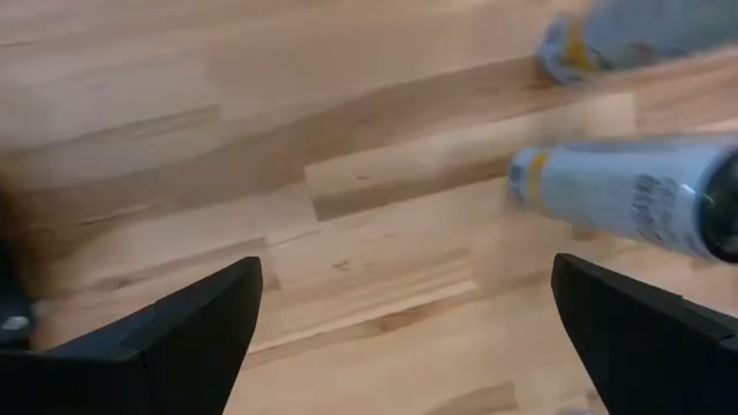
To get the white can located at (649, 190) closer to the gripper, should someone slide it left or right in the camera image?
Left.

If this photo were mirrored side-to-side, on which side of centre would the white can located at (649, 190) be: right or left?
Left.

